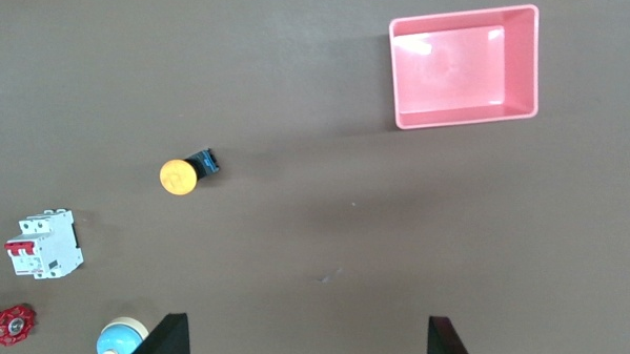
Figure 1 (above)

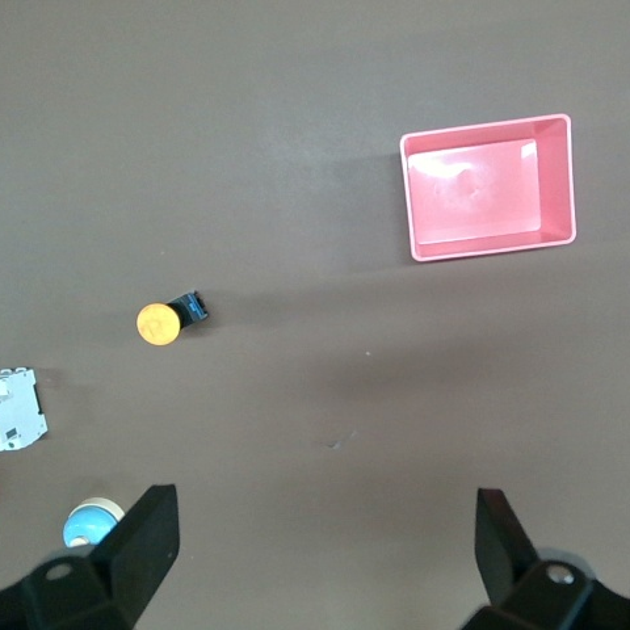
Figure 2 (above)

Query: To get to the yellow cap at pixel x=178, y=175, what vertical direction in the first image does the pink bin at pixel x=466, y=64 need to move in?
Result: Down.
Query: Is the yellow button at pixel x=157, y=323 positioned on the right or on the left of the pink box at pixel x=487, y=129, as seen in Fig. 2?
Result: Left.
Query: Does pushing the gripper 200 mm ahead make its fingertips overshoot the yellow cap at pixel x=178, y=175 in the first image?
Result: No.
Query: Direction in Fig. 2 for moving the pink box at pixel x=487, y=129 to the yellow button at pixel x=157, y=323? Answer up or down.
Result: Down.
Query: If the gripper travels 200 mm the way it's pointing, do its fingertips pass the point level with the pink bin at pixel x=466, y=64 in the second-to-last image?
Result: No.
